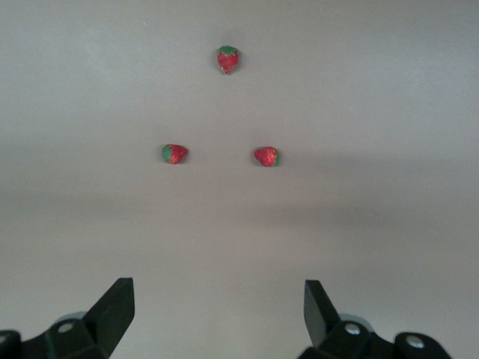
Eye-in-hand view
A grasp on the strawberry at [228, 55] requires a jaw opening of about 0.03 meters.
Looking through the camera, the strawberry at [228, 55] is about 0.40 meters away.
